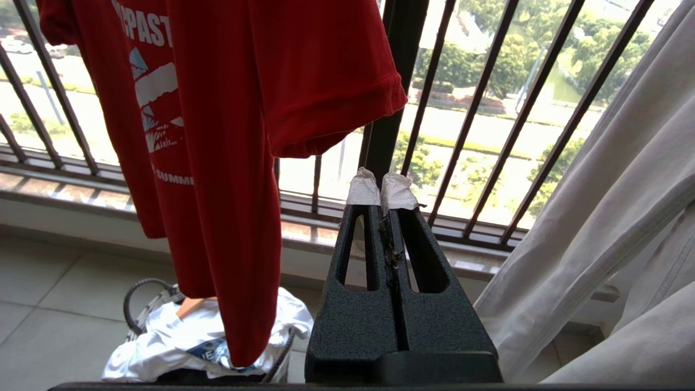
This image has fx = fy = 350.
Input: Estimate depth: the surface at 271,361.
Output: The depth is 73.3 centimetres.
